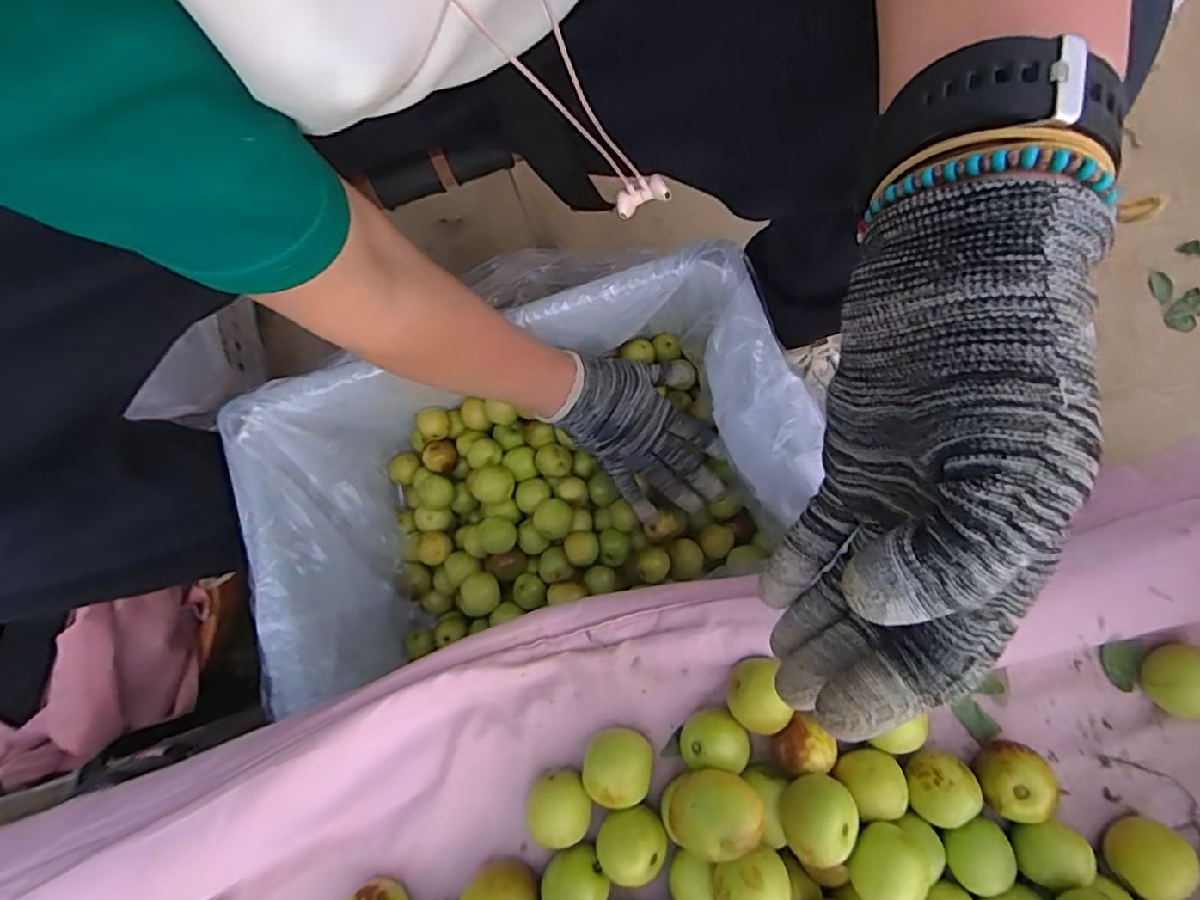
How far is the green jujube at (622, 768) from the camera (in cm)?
29.1
